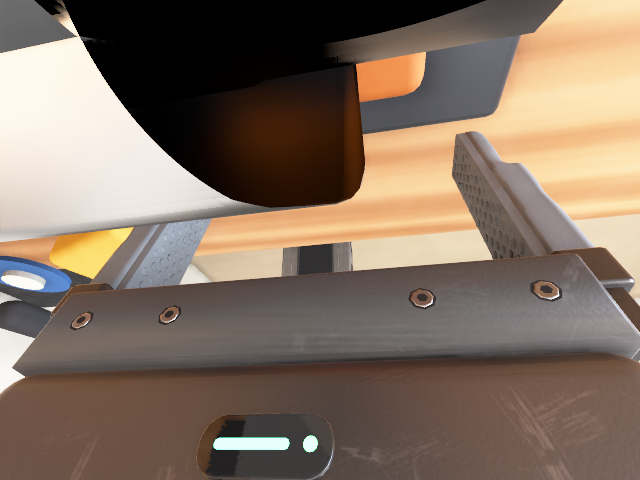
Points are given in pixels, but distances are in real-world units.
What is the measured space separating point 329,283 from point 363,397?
2.4cm

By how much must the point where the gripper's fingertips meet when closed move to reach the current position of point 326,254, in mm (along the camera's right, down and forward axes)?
(17, 75, 835)

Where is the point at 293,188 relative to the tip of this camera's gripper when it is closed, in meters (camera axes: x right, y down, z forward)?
(-0.005, 0.028, -0.126)

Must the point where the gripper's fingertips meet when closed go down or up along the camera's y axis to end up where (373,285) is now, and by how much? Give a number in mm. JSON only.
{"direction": "down", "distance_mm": 40}

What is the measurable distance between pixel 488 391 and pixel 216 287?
0.05 meters

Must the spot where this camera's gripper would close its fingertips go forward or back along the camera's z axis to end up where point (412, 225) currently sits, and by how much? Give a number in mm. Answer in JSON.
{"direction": "forward", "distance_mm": 126}

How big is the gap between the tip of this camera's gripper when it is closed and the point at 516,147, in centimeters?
13.4

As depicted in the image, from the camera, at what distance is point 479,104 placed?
163 mm

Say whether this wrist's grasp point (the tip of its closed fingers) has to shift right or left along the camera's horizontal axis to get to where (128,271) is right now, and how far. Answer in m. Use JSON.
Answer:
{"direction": "left", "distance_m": 0.063}

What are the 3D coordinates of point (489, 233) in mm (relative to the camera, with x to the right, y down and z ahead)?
(56, -2, 107)

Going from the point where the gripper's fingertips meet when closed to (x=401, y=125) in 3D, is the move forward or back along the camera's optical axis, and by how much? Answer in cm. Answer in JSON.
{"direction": "forward", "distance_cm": 2.4}

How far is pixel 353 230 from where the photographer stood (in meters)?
0.28

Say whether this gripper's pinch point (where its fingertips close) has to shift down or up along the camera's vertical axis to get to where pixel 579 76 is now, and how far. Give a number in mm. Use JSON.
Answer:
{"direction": "up", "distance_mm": 51}

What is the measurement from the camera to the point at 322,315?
6.0cm

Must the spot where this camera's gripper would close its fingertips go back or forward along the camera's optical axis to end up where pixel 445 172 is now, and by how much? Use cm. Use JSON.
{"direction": "forward", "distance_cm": 7.2}

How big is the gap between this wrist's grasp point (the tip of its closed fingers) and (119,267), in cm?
9.0

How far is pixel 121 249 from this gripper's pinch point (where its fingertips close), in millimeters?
87

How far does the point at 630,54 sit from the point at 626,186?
0.12 meters

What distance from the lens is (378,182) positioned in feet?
0.76

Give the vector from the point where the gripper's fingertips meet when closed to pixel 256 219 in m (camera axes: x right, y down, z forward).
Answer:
(-0.055, 0.015, 0.119)
